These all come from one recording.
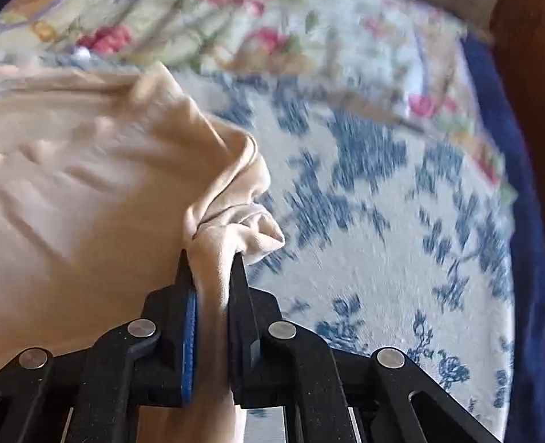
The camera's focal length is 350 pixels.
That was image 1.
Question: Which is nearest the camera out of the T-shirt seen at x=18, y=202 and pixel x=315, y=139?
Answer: the T-shirt seen at x=18, y=202

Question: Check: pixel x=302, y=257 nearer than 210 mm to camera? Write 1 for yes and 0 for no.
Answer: 1

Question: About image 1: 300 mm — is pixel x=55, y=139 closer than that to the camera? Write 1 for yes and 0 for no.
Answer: 1

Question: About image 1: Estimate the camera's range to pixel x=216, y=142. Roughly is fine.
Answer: 155 mm

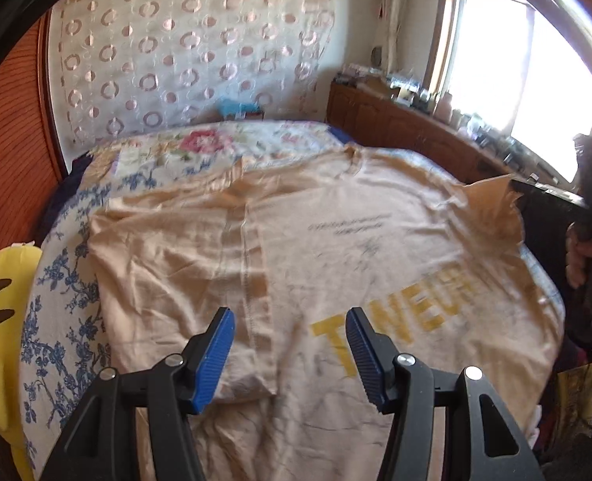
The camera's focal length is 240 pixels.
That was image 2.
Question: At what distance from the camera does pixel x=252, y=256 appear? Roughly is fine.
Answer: 194 mm

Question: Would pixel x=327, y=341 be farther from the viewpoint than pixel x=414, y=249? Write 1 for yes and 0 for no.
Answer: 0

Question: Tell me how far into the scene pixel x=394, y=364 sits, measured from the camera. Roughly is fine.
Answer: 69 mm

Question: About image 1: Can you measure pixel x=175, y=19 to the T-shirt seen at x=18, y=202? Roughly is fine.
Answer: 715 mm

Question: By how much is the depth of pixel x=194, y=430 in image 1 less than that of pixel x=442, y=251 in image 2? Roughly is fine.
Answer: 149 mm

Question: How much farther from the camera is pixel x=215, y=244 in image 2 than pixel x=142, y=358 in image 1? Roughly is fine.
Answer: 123 mm

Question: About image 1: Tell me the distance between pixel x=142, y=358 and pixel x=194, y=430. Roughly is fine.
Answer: 34 mm

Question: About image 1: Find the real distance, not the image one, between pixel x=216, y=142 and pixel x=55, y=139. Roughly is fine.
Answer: 85 mm

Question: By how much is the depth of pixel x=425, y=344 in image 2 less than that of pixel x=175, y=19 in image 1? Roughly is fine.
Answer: 529 mm

